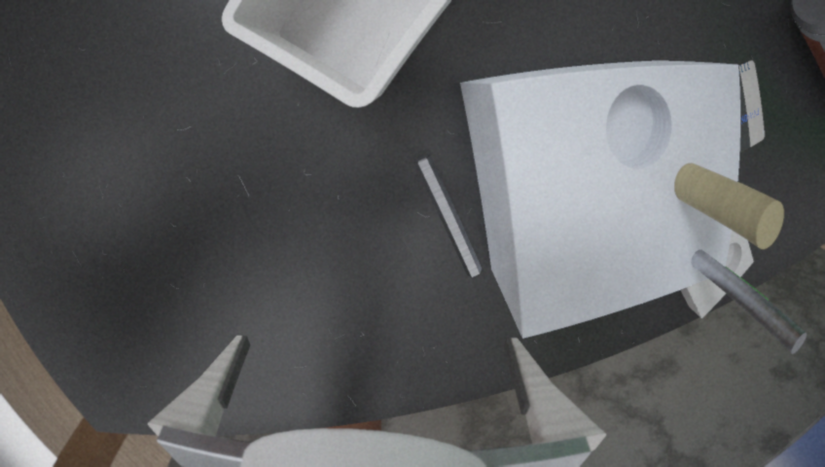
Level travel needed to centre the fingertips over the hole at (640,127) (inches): 4.6 inches
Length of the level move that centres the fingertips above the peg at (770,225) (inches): 5.1 inches
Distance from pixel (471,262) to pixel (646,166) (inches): 3.7 inches
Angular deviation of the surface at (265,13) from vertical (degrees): 0 degrees
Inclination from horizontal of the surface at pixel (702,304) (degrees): 1 degree
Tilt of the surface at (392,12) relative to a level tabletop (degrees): 0 degrees
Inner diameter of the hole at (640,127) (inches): 1.2 inches
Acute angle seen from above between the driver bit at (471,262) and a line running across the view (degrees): 65 degrees
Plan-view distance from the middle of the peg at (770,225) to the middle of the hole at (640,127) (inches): 1.3 inches
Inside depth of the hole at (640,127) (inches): 0.5 inches
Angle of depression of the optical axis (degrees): 67 degrees
